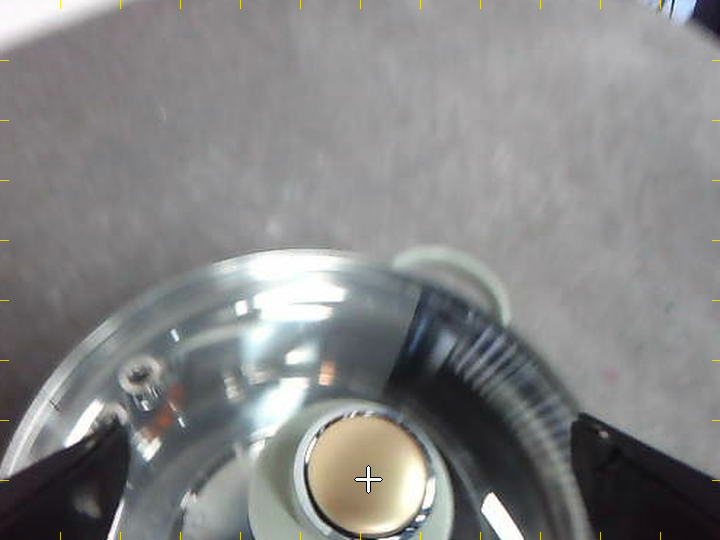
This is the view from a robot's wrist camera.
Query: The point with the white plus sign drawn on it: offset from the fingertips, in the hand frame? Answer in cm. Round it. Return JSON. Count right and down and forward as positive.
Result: {"right_cm": 1, "down_cm": 5, "forward_cm": 6}
